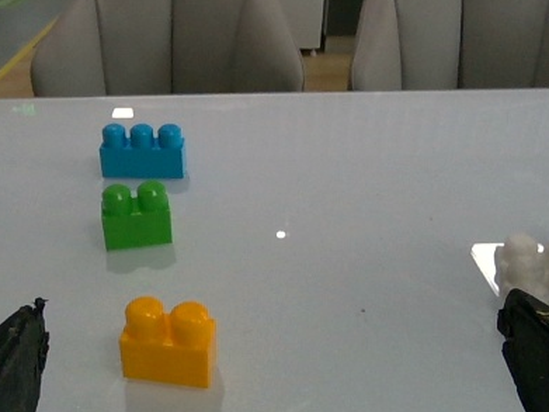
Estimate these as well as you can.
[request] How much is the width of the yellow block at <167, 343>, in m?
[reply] About 0.066m.
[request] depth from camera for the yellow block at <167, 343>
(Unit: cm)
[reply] About 38.2cm.
